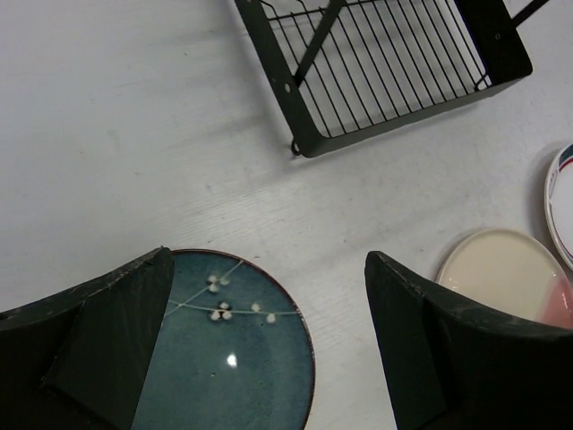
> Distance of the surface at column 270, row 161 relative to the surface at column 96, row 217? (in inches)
My estimate is 6.7 inches.
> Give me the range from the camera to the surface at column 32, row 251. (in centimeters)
28.7 centimeters or so.
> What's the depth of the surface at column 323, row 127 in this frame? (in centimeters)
Looks like 37.9 centimeters.
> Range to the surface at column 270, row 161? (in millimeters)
Roughly 358 millimeters from the viewpoint.
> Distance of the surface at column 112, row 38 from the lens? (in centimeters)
It's about 33.2 centimeters away.
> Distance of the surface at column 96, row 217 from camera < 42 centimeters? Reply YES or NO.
YES.
